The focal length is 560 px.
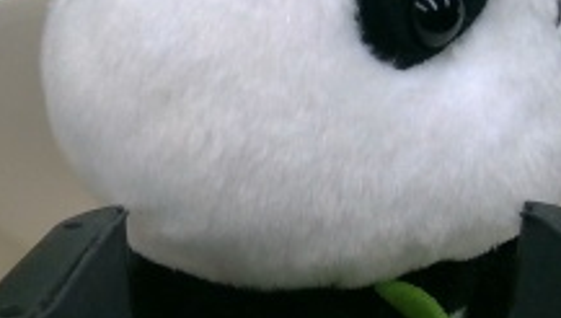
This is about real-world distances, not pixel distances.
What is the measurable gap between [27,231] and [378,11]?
16.9 cm

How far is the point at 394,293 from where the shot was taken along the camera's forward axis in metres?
0.12

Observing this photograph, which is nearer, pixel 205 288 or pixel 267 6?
pixel 267 6

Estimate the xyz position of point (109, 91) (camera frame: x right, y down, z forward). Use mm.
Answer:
(-27, -10, 89)

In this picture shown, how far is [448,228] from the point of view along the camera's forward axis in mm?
97

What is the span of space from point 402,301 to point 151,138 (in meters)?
0.07

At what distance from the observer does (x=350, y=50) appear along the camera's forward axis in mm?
89

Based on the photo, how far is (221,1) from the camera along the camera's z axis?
0.280ft

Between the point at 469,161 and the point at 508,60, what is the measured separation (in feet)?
0.06

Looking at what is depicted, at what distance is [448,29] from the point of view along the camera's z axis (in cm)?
9.7

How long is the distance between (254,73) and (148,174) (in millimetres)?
24

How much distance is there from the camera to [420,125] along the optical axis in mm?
92

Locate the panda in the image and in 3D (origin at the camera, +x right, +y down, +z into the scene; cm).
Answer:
(311,81), at (0.5, -1.2, 8.7)

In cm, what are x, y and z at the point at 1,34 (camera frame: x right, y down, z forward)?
(-7.5, -3.3, 15.2)

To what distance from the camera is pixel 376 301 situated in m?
0.12

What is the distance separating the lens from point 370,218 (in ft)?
0.30

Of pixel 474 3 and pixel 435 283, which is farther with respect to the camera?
pixel 435 283

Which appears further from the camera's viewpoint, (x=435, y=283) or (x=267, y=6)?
(x=435, y=283)
